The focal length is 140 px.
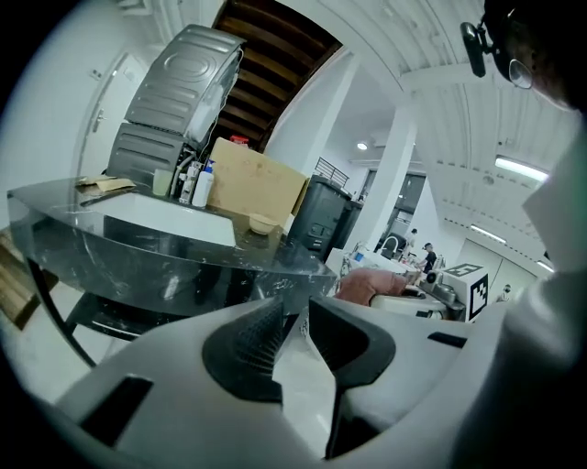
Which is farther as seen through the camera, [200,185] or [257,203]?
[257,203]

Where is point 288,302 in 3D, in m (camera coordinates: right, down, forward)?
(-0.016, 0.192, 0.353)

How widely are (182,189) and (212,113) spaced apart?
72.9cm

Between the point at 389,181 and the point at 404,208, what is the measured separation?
4.848 meters

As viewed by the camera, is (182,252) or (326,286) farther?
(326,286)

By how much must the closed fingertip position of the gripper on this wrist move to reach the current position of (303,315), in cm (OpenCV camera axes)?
(2.1, 23.1, 32.0)

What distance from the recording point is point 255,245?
0.392 metres

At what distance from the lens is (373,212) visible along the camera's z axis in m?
1.324

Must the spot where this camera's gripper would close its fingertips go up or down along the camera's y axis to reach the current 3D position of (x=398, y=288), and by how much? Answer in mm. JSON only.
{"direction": "down", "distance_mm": 23}

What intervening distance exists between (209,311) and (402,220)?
6403mm

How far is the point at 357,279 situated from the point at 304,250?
0.366m

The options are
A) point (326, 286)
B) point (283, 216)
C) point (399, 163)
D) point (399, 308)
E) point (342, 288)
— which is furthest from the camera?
point (399, 163)

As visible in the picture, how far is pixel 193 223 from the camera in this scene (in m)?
0.362

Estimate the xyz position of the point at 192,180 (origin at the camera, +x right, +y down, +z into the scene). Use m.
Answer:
(-0.426, -0.214, 0.483)

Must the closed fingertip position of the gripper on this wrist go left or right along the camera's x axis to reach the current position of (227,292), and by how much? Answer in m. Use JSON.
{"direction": "left", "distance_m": 0.147}

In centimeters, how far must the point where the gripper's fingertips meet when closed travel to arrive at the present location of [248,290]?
21.4

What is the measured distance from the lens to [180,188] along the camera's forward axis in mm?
507

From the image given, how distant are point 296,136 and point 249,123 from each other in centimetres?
118.8

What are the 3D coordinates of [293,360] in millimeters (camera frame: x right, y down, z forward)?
(-9, 794, 675)

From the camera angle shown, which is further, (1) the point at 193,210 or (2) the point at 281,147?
(2) the point at 281,147

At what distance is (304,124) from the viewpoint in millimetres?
1183

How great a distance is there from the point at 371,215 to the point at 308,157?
88.3cm

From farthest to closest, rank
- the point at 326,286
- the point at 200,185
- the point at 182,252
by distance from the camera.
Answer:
the point at 200,185 → the point at 326,286 → the point at 182,252

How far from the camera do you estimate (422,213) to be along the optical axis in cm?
400.2

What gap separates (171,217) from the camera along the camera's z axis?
329 mm

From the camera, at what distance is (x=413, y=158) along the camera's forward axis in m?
3.773

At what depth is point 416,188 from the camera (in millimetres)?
4304
